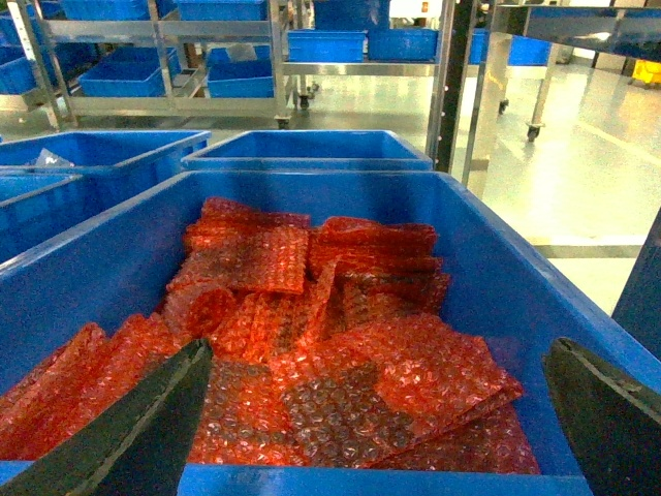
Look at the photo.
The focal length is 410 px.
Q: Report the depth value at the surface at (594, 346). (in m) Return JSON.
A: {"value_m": 0.203}
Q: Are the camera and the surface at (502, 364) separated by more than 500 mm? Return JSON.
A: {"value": false}
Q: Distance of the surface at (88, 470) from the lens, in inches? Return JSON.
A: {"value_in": 2.4}
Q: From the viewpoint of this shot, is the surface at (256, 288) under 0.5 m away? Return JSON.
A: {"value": true}
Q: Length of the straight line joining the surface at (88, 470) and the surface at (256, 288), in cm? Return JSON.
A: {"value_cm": 34.1}
